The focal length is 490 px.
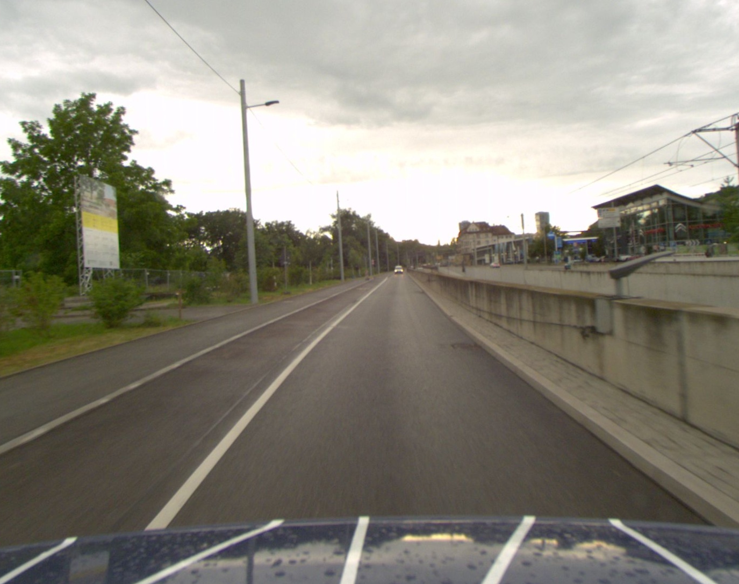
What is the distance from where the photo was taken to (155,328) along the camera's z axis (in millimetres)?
13908

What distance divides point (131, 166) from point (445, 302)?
1258 inches

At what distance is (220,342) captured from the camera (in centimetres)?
1123

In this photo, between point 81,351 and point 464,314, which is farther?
point 464,314

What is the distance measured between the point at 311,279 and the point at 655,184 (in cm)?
6012

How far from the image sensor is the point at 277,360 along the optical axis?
9.19m

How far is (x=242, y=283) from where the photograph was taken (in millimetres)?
30409

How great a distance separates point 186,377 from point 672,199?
88.7 m

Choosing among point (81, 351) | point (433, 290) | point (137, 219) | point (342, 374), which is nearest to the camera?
point (342, 374)

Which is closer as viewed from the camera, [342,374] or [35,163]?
[342,374]

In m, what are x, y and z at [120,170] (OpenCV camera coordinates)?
(-18.24, -8.86, 35.20)

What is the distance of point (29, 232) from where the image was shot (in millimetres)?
37244

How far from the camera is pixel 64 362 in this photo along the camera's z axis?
9132 millimetres

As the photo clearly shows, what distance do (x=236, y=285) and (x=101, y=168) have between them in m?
20.3

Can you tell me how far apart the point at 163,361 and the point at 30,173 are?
3573 centimetres

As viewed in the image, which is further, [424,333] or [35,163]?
[35,163]

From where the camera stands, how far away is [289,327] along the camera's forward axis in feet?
45.8

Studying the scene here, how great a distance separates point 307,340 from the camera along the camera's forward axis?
11.6 m

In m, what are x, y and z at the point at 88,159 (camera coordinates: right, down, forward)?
(-21.61, -10.21, 36.98)

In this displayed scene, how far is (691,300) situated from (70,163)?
139 ft

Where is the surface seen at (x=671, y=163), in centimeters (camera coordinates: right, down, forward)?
(1356, -578, 2198)

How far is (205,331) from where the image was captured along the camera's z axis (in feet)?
44.2

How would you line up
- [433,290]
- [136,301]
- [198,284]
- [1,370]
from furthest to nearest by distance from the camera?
[433,290] → [198,284] → [136,301] → [1,370]
